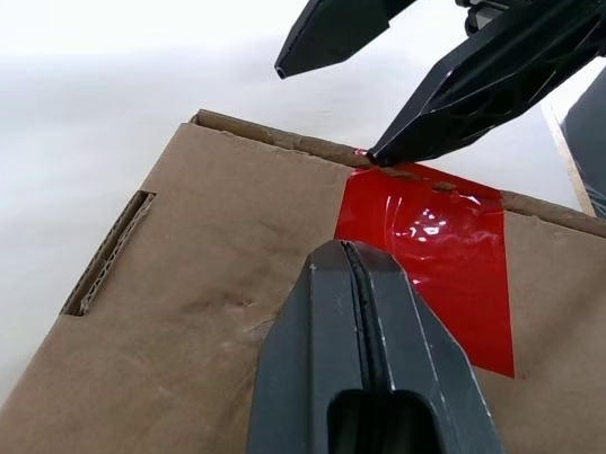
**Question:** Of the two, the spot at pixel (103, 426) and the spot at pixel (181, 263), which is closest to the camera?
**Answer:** The spot at pixel (103, 426)

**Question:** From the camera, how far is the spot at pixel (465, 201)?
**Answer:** Around 0.120 m

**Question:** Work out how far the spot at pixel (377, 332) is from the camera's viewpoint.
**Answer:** Around 0.063 m

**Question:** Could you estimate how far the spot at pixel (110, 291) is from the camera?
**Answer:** Around 0.097 m

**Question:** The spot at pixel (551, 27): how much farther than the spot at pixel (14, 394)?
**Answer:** Around 0.027 m

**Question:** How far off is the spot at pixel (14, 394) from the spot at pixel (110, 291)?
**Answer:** Around 0.025 m

